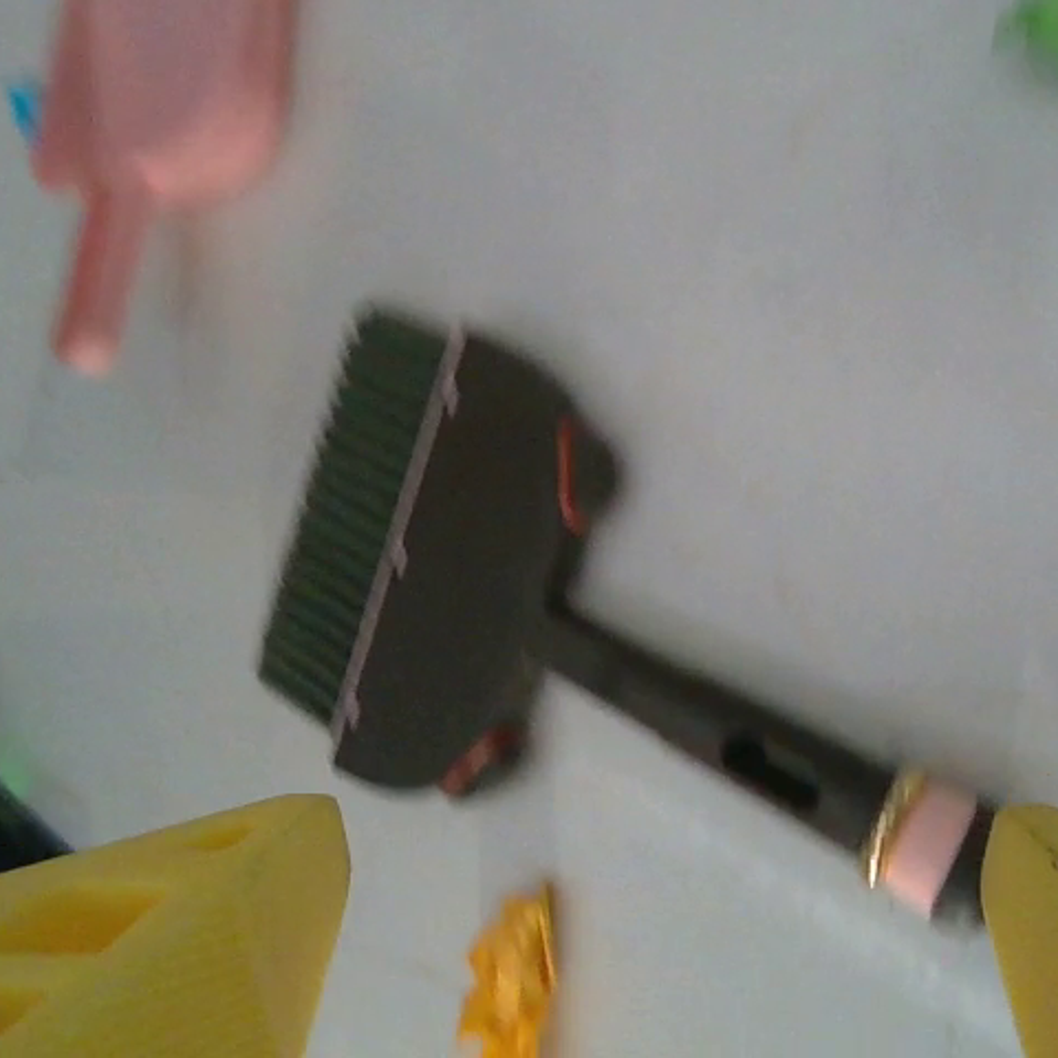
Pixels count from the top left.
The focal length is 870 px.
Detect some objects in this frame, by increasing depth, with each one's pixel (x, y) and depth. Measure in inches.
- small orange object: [512, 964]; 9.9 in
- black brush: [455, 492]; 10.6 in
- pink dustpan: [153, 106]; 15.0 in
- small blue object: [25, 95]; 15.9 in

